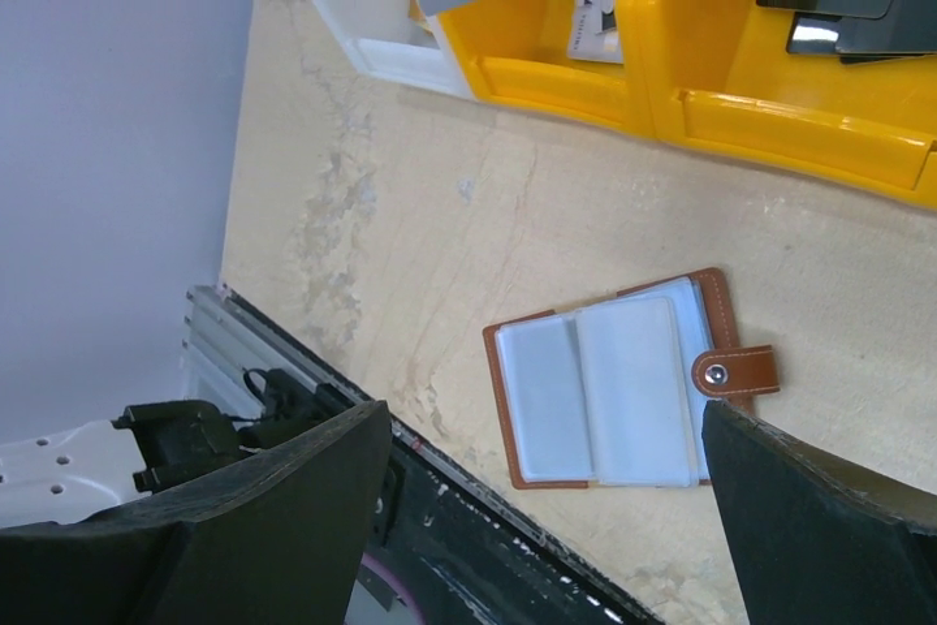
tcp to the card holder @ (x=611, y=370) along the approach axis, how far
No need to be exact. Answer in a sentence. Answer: The card holder @ (x=611, y=370) is 99 millimeters ahead.
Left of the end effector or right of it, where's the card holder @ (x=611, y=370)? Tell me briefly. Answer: right
